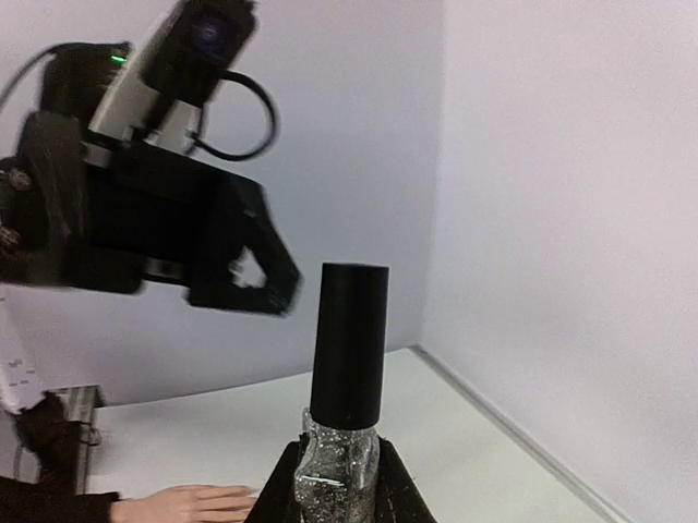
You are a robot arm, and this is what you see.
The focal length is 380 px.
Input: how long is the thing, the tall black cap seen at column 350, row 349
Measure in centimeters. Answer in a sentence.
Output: The estimated length of the tall black cap seen at column 350, row 349 is 3.6cm.
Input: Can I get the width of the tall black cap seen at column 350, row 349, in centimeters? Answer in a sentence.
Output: The width of the tall black cap seen at column 350, row 349 is 1.5cm.
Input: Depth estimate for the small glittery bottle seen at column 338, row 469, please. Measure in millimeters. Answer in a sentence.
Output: The camera is separated from the small glittery bottle seen at column 338, row 469 by 71mm.
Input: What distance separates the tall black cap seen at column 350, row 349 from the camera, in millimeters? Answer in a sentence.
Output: The tall black cap seen at column 350, row 349 sits 78mm from the camera.
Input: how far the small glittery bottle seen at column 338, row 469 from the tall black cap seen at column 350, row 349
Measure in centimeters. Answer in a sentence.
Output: Taking depth into account, the small glittery bottle seen at column 338, row 469 and the tall black cap seen at column 350, row 349 are 2.6cm apart.
